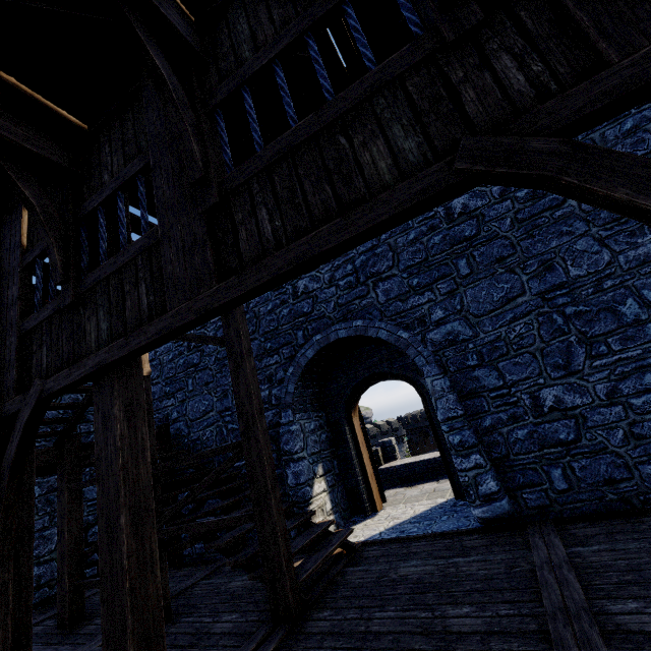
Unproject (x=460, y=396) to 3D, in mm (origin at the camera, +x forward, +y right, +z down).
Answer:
(5469, 2264, 1188)

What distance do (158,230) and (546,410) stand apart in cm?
563

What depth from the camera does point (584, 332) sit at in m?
4.83

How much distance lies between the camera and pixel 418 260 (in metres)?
6.18

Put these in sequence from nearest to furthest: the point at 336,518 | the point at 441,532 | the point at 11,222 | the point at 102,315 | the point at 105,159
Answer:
the point at 102,315 → the point at 105,159 → the point at 11,222 → the point at 441,532 → the point at 336,518

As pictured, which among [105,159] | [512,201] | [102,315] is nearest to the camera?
[102,315]

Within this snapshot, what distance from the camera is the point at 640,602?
273 cm

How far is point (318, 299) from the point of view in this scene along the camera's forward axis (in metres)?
7.07

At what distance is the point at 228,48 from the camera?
115 inches

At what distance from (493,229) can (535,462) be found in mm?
3797

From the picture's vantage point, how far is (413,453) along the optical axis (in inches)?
2299

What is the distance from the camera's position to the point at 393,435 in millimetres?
53781

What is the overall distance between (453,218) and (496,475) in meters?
4.41

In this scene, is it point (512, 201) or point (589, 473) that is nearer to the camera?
point (589, 473)

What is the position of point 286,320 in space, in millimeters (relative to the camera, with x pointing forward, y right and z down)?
(7375, -887, -104)

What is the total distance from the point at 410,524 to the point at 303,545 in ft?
7.22

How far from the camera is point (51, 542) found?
775cm

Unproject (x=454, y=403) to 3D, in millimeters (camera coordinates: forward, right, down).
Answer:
(5281, 2088, 1263)

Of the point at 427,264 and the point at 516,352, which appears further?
the point at 427,264

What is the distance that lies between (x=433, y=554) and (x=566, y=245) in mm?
5060

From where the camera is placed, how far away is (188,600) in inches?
211

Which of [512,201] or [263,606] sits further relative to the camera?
[512,201]

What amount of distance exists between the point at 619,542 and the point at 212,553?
7.37 metres
